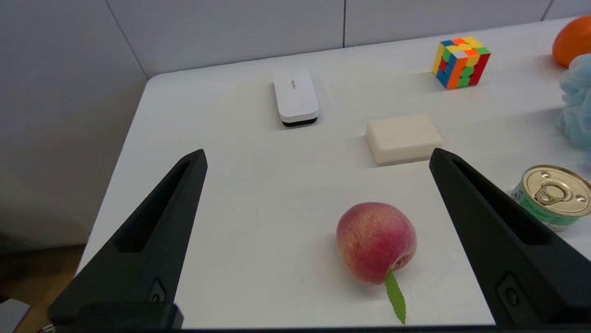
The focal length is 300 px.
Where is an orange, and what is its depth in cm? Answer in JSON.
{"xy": [572, 41], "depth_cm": 45.7}
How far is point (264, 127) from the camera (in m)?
0.46
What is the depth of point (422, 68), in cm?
52.8
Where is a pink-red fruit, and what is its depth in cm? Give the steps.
Pixel: (376, 241)
Opposite edges: (343, 215), (403, 266)
Apparent span = √((403 - 343)² + (266 - 215)²) = 79 px
Physical span ≈ 7.2 cm
Distance from the camera = focal length × physical span / apparent span = 300 × 7.2 / 79 = 27.3 cm
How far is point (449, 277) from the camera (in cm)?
29.5
